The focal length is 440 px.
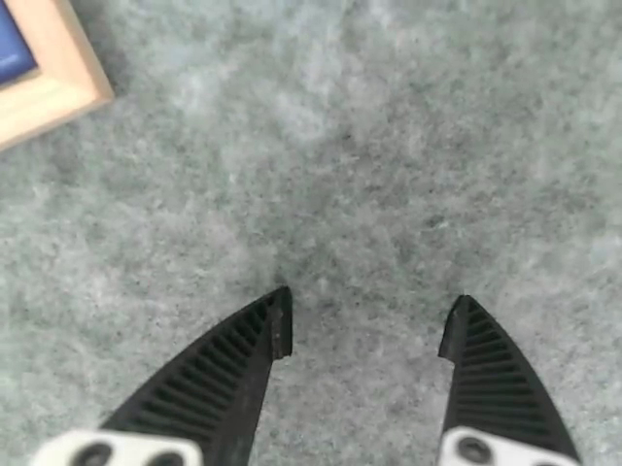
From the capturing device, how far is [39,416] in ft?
0.418

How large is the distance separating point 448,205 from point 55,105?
3.85 inches

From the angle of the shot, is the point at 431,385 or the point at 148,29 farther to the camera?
the point at 431,385

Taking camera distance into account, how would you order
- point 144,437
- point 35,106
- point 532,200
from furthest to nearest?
point 532,200, point 35,106, point 144,437

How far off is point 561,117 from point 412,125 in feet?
0.127

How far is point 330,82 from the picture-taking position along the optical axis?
0.109 metres

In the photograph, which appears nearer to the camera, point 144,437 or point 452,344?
point 144,437

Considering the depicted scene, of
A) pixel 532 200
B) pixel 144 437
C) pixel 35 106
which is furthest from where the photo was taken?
pixel 532 200

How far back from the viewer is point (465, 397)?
8.8 centimetres

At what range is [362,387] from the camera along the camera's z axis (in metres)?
0.130

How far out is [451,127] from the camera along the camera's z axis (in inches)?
4.45

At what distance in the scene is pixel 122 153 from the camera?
0.111 meters

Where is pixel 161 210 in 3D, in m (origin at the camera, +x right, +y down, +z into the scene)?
(-0.041, -0.006, 0.115)

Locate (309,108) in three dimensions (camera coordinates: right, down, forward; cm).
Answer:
(-0.3, -3.1, 11.0)

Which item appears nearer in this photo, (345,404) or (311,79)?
(311,79)

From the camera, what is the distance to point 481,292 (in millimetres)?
124

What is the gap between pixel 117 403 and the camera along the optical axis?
12.8cm

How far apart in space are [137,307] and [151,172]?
3.8 cm

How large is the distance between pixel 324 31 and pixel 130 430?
95 mm

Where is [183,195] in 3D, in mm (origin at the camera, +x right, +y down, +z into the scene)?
(-36, -10, 114)

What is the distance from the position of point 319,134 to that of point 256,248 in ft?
0.113

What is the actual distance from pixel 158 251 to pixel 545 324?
0.111 m

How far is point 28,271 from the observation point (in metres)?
0.117
